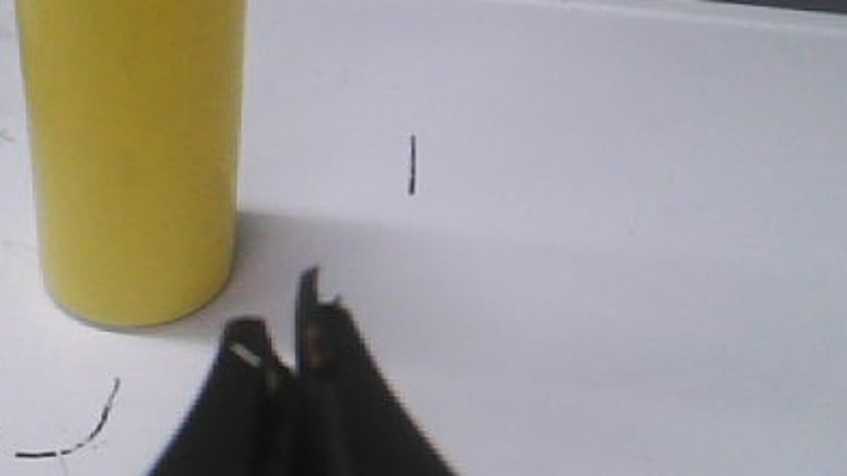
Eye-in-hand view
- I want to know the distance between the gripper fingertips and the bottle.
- 6.2 inches
